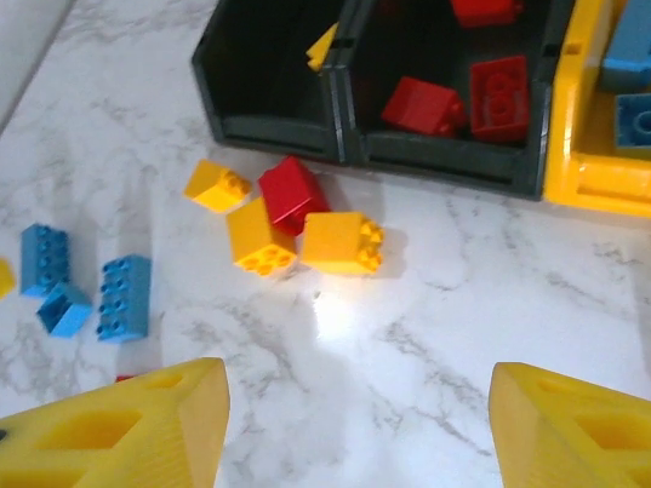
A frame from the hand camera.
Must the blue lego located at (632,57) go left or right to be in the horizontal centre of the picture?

left

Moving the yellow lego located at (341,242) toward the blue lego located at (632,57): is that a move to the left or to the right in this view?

right

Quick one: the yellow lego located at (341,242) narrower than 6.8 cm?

yes

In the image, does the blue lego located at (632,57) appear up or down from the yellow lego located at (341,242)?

up

